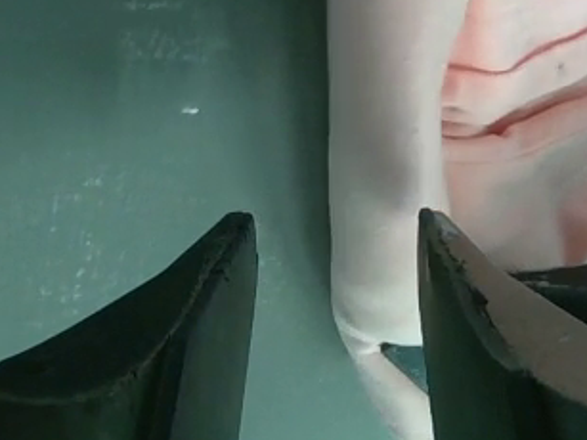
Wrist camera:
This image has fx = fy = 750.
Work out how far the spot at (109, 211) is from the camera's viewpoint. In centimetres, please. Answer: Around 18.0 cm.
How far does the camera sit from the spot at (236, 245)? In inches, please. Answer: I'd estimate 5.0 in.
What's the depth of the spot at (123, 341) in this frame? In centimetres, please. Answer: It's roughly 8.7 cm from the lens.
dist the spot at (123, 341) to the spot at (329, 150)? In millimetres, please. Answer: Best guess: 111 mm.
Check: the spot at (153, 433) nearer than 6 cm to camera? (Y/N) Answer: N
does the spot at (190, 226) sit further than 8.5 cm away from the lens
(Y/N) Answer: Y
